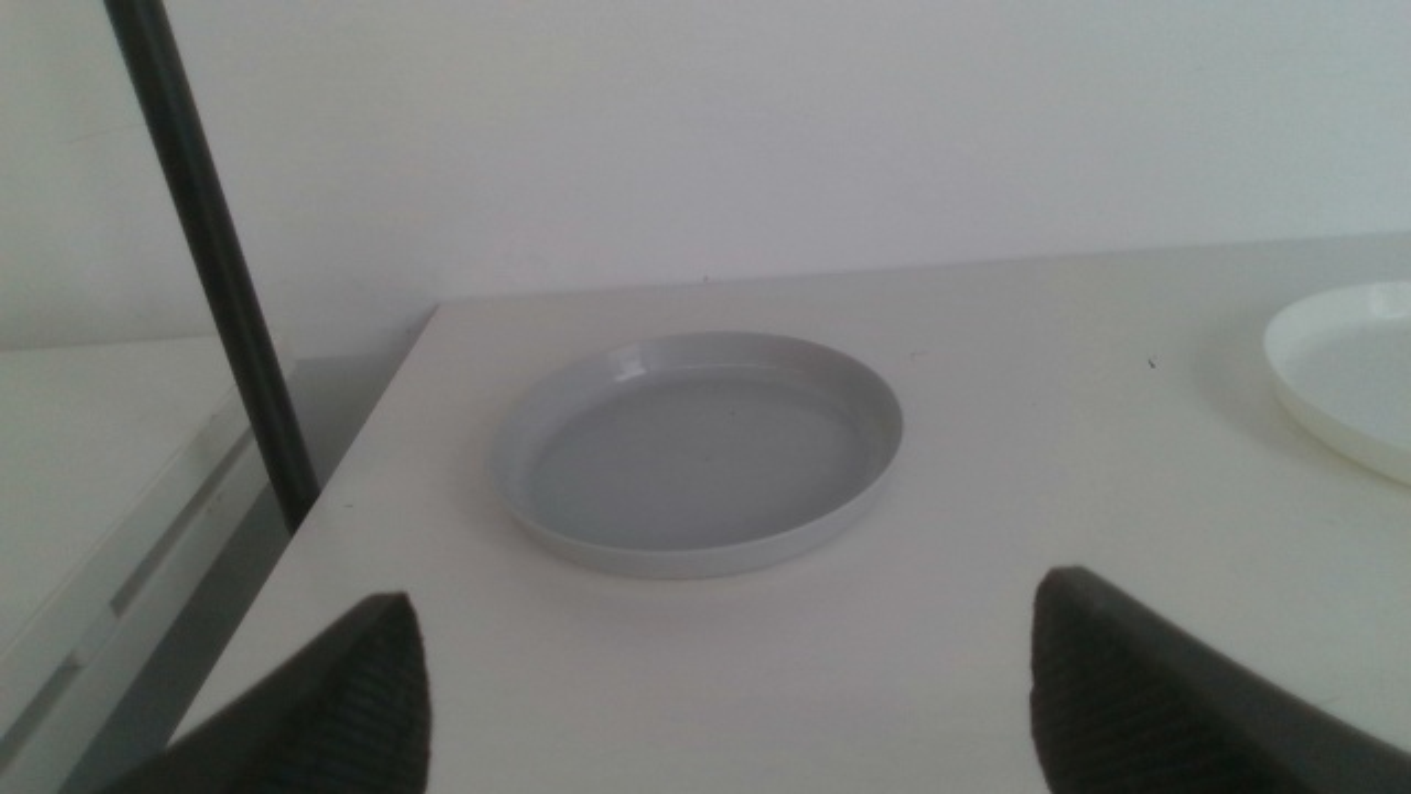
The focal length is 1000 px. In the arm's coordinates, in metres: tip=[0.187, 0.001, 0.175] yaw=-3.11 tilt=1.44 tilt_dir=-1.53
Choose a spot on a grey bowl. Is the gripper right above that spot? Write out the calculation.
Grey bowl: pixel (699, 451)
Where the gripper would land: below the picture
Error right in the picture ≈ -0.014 m
Error up in the picture ≈ 0.316 m
Picture right, in the arm's axes = (cos(yaw), sin(yaw)) = (cos(-3.11), sin(-3.11)) = (-1.000, -0.032)
Picture up, in the arm's axes = (-sin(yaw), cos(yaw)) = (0.032, -1.000)
Move = error right · picture right + error up · picture up = -0.014 · (-1.000, -0.032) + 0.316 · (0.032, -1.000) = (0.024, -0.316) m
Goal = tip + move = (0.187, 0.001) + (0.024, -0.316) = (0.211, -0.315) m
Distance to move = √(0.024² + (-0.316)²) = 0.317 m
Lined up (within 0.02 m)? 0.317 ≥ 0.02, so no
